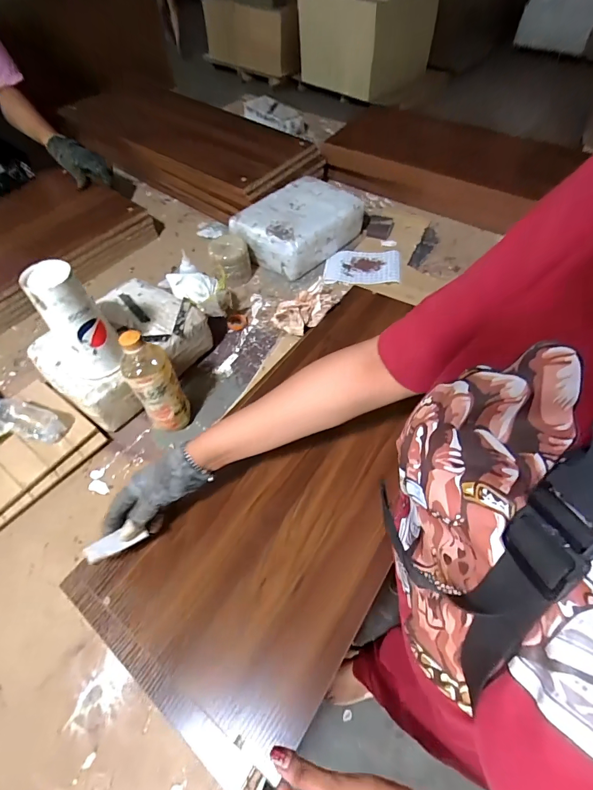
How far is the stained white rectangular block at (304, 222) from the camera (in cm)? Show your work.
Edge pixels: (256, 262), (358, 197)
Physical span: about 29.9 cm
Span in pixels = sqrt((358 - 256)^2 + (262 - 197)^2) = 121 px
Focal length: about 370 px
Depth = focal length * physical span / span in pixels = 370 * 29.9 / 121 = 91.4 cm
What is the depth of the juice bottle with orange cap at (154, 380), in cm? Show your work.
Edge pixels: (127, 330), (177, 430)
Physical span: about 17.8 cm
Span in pixels = sqrt((177 - 127)^2 + (430 - 330)^2) = 112 px
Depth = focal length * physical span / span in pixels = 370 * 17.8 / 112 = 58.8 cm
